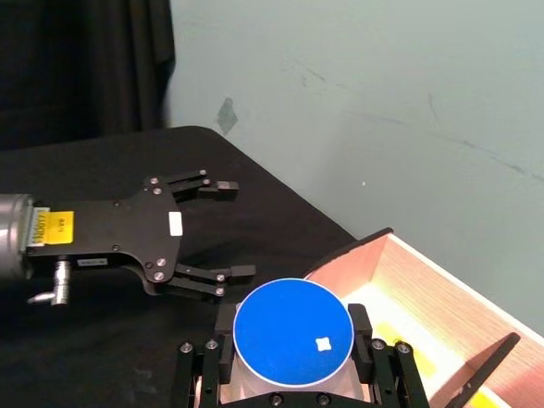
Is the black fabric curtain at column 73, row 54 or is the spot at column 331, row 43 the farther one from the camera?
the black fabric curtain at column 73, row 54

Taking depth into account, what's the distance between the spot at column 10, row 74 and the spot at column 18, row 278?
about 636 mm

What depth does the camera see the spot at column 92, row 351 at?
about 321 mm

